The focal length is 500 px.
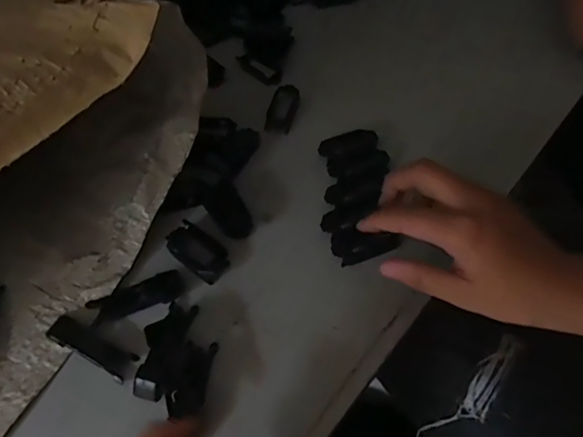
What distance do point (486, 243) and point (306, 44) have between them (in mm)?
293

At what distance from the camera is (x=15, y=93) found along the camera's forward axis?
25.3cm

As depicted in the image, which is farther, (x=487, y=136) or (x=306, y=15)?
(x=306, y=15)

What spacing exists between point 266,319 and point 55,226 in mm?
181

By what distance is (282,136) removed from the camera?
0.442 meters

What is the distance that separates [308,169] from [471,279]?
0.167m

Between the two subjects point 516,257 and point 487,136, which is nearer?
point 516,257

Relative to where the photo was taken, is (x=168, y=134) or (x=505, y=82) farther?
(x=505, y=82)

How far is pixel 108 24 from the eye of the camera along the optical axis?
0.907 ft

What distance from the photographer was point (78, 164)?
1.320 ft

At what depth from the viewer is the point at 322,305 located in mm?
356

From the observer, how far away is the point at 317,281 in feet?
1.195

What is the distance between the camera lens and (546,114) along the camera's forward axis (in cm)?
46.0

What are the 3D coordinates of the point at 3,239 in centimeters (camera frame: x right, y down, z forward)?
(-22.2, 1.6, 38.7)

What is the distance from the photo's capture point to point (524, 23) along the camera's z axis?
0.498 metres

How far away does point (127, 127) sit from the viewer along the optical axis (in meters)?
0.395

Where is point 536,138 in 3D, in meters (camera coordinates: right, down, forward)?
(0.222, -0.073, 0.457)

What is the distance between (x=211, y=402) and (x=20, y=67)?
222 millimetres

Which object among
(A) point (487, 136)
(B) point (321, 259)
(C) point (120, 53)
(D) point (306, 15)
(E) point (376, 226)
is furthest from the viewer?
(D) point (306, 15)

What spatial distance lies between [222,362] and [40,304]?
0.141 meters

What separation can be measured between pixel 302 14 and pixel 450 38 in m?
0.152

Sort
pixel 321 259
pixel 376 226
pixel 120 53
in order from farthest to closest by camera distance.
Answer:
pixel 321 259 > pixel 376 226 > pixel 120 53

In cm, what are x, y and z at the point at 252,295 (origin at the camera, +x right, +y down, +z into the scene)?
(-2.8, 5.6, 36.4)
